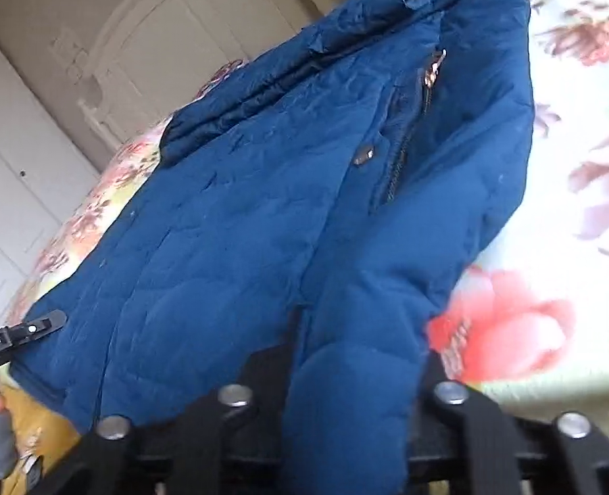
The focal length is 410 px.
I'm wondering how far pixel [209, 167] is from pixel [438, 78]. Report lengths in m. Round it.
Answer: Looks like 0.22 m.
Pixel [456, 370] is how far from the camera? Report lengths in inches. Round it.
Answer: Estimated at 4 in.
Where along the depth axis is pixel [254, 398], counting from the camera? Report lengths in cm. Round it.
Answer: The camera is 8 cm from pixel [254, 398].
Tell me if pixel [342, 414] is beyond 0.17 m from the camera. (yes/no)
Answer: no
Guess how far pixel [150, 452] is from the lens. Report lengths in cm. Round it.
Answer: I'd estimate 7 cm.
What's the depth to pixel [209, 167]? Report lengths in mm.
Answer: 356 mm or so.
